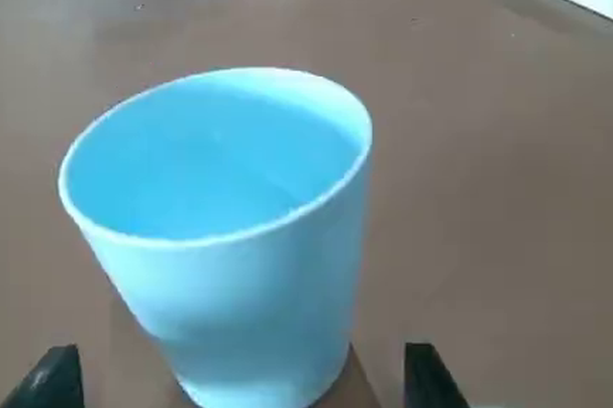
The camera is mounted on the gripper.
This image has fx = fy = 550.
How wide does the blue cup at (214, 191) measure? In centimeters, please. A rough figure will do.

7 cm

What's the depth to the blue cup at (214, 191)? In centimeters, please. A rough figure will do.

18 cm

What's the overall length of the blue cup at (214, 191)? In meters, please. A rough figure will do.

0.10 m

